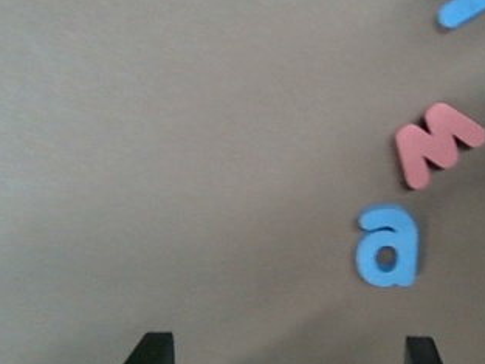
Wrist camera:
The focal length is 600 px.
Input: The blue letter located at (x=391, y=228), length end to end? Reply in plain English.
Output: The estimated length of the blue letter located at (x=391, y=228) is 0.034m.
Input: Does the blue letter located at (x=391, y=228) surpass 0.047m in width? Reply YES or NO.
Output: NO.
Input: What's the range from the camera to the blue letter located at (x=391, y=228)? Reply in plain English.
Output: The image puts the blue letter located at (x=391, y=228) at a depth of 0.244m.
